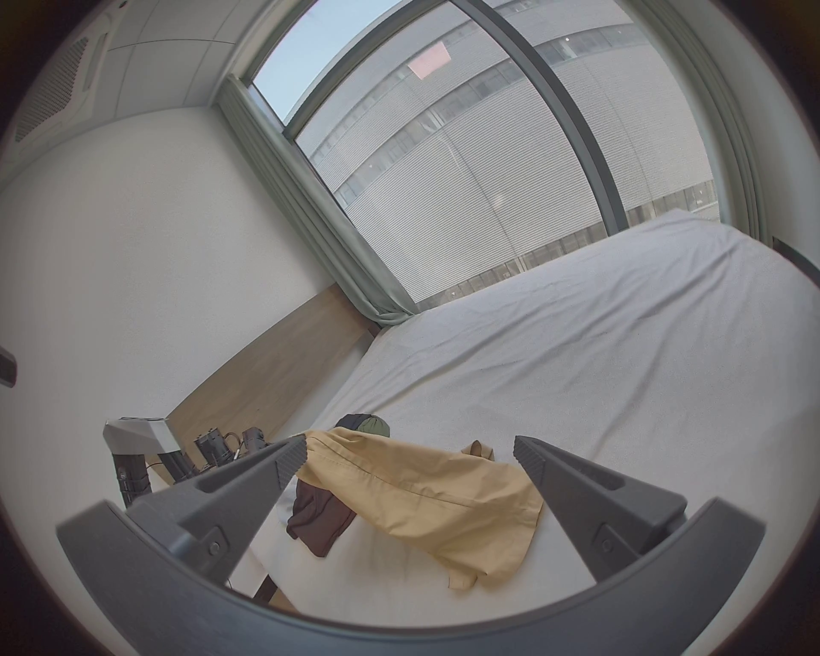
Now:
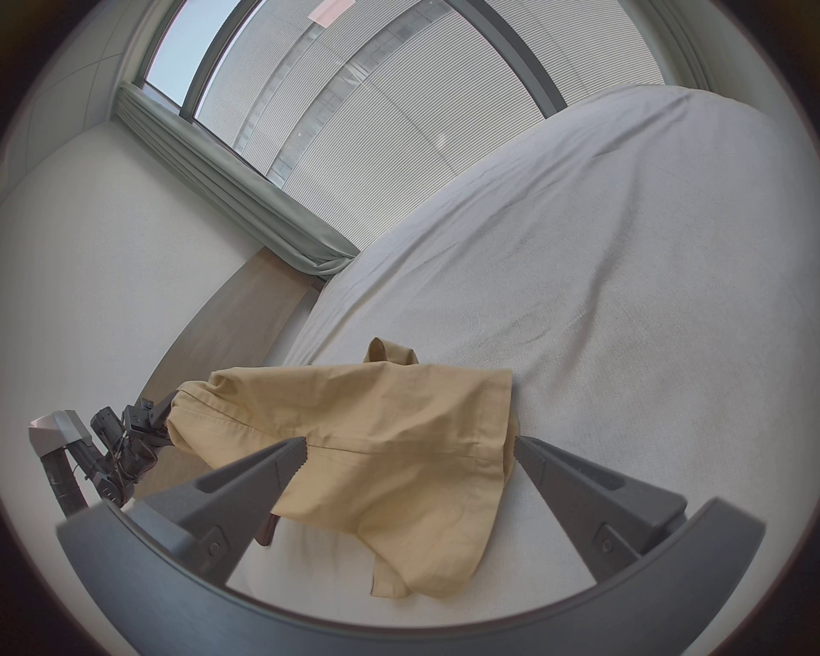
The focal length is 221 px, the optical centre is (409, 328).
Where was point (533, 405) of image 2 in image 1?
hidden
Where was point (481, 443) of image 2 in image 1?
[528, 509]
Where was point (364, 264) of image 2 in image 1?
[427, 331]
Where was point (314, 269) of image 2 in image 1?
[376, 317]
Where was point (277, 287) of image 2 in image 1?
[340, 323]
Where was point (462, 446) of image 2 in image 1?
[519, 510]
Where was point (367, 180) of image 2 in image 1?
[442, 252]
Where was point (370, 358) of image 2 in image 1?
[471, 451]
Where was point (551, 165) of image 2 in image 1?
[605, 311]
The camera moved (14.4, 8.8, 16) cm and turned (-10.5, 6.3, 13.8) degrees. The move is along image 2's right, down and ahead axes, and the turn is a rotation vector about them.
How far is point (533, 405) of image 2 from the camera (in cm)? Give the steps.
In image 1: hidden, so can't triangulate
Depth by eye ≈ 16.3 cm
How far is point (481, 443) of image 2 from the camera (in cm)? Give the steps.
In image 1: (528, 509)
Lens distortion: too large to triangulate
Depth by eye ≈ 14.5 cm
